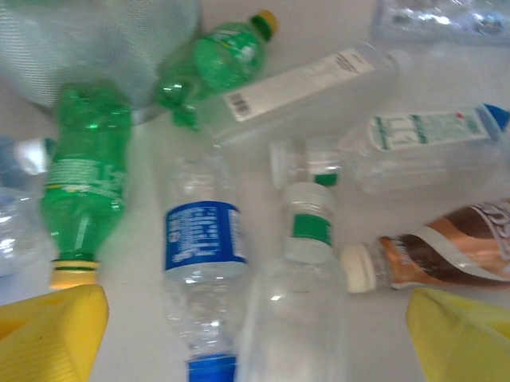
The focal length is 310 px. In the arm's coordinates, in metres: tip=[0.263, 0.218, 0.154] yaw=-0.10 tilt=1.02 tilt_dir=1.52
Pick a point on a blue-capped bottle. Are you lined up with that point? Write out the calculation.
Blue-capped bottle: at (205, 266)
Going straight down, the gripper lands at: (268, 338)
Error right in the image ~ -0.038 m
Error up in the image ~ 0.040 m
Image right, in the arm's axes = (cos(yaw), sin(yaw)) = (cos(-0.10), sin(-0.10)) = (0.995, -0.100)
Image up, in the arm's axes = (-sin(yaw), cos(yaw)) = (0.100, 0.995)
Move = error right * image right + error up * image up = -0.038 * (0.995, -0.100) + 0.040 * (0.100, 0.995) = (-0.034, 0.044) m
New position = tip + move = (0.263, 0.218) + (-0.034, 0.044) = (0.229, 0.262) m
Distance to move = sqrt((-0.034)**2 + 0.044**2) = 0.056 m
Lined up (within 0.02 m)? 0.056 >= 0.02, so no
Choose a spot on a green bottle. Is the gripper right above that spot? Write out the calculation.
Green bottle: at (82, 203)
Going straight down, the gripper lands at: (268, 338)
Error right in the image ~ -0.135 m
Error up in the image ~ 0.089 m
Image right, in the arm's axes = (cos(yaw), sin(yaw)) = (cos(-0.10), sin(-0.10)) = (0.995, -0.100)
Image up, in the arm's axes = (-sin(yaw), cos(yaw)) = (0.100, 0.995)
Move = error right * image right + error up * image up = -0.135 * (0.995, -0.100) + 0.089 * (0.100, 0.995) = (-0.125, 0.102) m
New position = tip + move = (0.263, 0.218) + (-0.125, 0.102) = (0.138, 0.320) m
Distance to move = sqrt((-0.125)**2 + 0.102**2) = 0.161 m
Lined up (within 0.02 m)? 0.161 >= 0.02, so no
